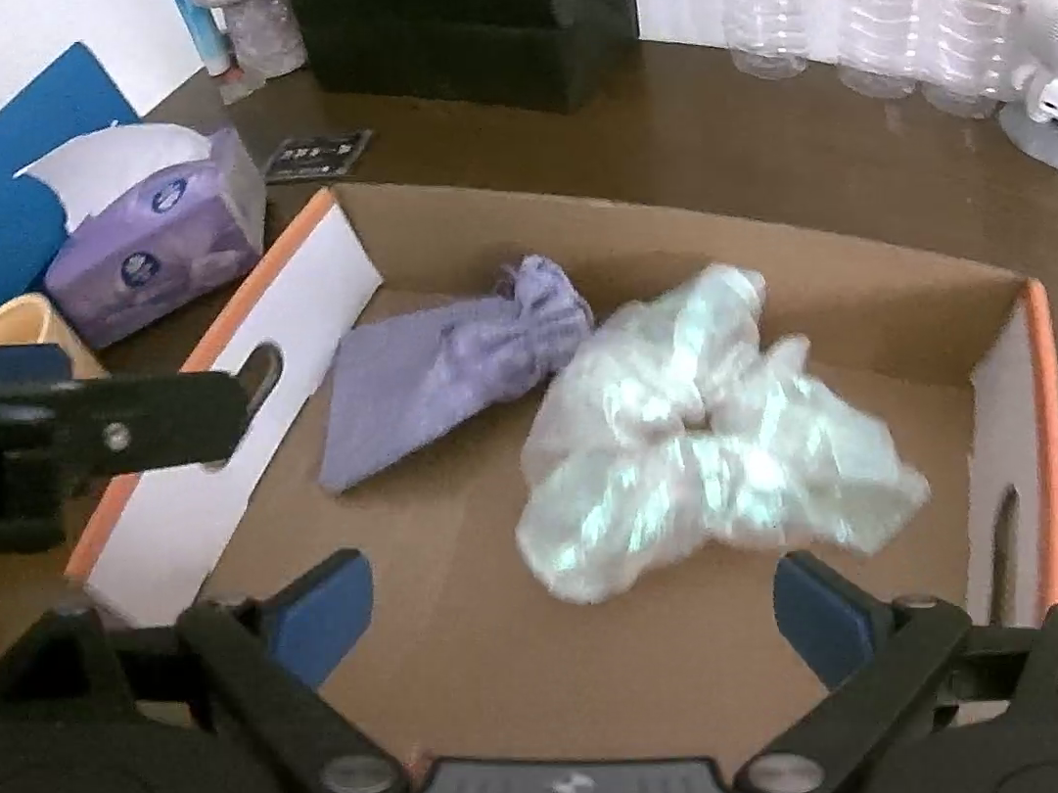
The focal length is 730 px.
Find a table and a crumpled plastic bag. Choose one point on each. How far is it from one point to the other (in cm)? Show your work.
Table: at (821, 172), depth ≈ 40.9 cm
Crumpled plastic bag: at (704, 437), depth ≈ 25.3 cm
Difference in the image plane ≈ 18.0 cm
Depth difference = 40.9 - 25.3 = 15.6 cm
Distance = √(difference in the image plane² + depth difference²) = √(18.0² + 15.6²) = 23.8 cm
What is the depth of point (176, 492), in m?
0.271
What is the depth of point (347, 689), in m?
0.258
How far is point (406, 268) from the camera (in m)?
0.370
